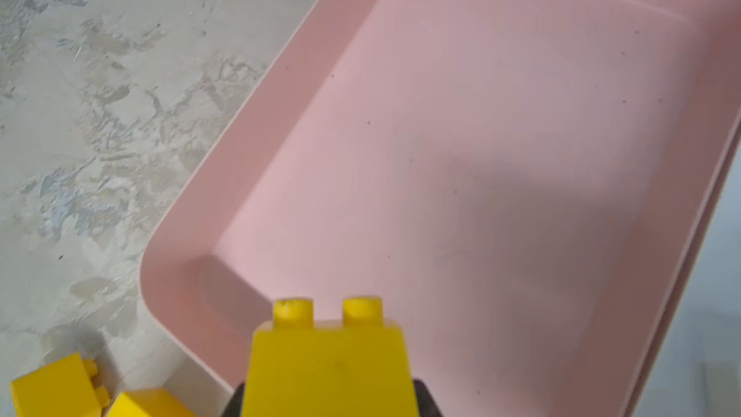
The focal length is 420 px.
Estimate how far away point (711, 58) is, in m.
0.199
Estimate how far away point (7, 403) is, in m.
0.219
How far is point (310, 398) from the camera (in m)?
0.078
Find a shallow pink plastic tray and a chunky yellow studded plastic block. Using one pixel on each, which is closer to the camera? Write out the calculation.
Shallow pink plastic tray: at (479, 137), depth: about 21.5 cm
Chunky yellow studded plastic block: at (329, 392), depth: about 7.9 cm
Comparison: 7.9 < 21.5
Closer to the camera: chunky yellow studded plastic block
